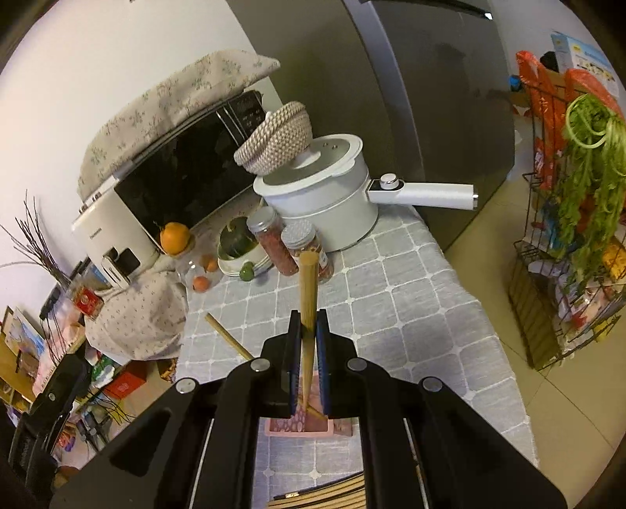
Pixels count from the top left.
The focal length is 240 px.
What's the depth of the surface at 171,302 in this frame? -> The surface at 171,302 sits about 66.1 cm away.
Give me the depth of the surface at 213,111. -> Roughly 48.1 cm.
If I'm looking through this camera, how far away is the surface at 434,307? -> About 32.9 cm.
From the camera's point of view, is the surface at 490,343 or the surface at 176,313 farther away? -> Looks like the surface at 176,313.
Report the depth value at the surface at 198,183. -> The camera is 55.5 cm from the surface at 198,183.
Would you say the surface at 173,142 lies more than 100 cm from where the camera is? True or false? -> False
